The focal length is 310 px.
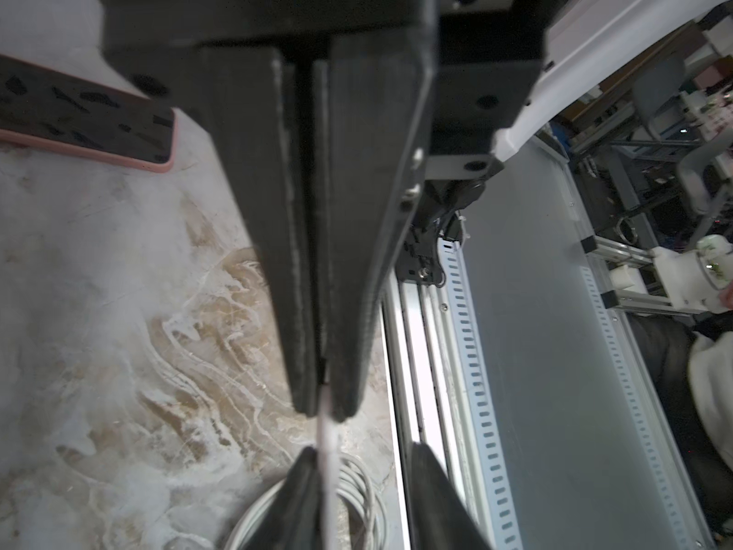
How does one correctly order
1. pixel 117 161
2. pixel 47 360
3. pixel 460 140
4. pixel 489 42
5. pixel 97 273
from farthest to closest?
1. pixel 117 161
2. pixel 97 273
3. pixel 47 360
4. pixel 460 140
5. pixel 489 42

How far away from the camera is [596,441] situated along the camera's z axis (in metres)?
0.454

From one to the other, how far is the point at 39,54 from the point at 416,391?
474 mm

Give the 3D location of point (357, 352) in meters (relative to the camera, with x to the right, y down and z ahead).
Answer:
(-0.002, 0.018, 0.076)

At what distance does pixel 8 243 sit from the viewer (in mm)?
229

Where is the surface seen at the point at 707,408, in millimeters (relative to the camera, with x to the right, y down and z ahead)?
(744, 272, 657)

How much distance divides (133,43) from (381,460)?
0.320 m

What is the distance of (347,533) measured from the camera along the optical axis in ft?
0.848

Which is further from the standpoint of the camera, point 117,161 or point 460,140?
point 117,161

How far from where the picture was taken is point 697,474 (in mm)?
627

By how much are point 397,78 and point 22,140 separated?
34.8cm

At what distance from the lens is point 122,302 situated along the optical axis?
0.810ft

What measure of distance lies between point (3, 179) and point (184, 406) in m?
0.214

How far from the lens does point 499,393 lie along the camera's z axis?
1.305 ft

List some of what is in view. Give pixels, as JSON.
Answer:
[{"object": "charging cable", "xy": [328, 457]}]

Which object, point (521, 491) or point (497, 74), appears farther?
point (521, 491)

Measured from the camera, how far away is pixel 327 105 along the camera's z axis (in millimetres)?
62

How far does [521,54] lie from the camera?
0.073m
